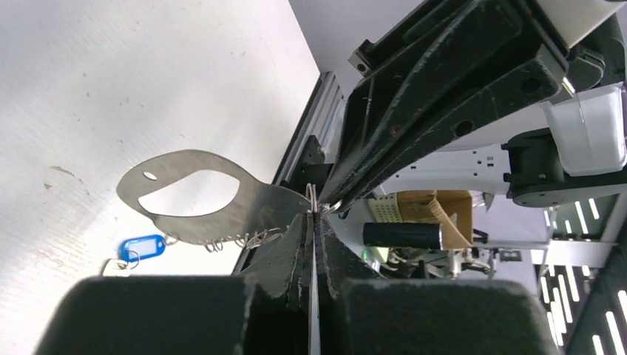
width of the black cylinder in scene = 3 inches
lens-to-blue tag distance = 13 inches
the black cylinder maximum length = 8 inches
